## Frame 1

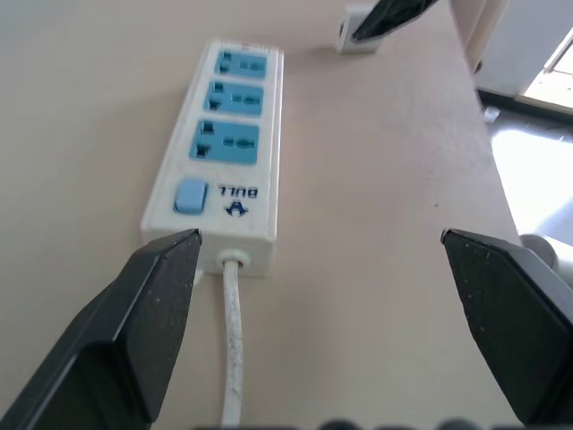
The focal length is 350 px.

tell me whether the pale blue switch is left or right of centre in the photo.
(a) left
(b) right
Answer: a
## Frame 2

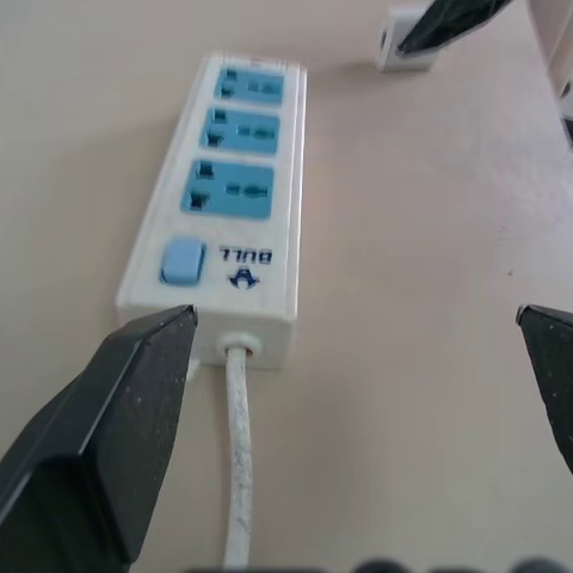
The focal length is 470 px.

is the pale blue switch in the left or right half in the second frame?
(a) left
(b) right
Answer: a
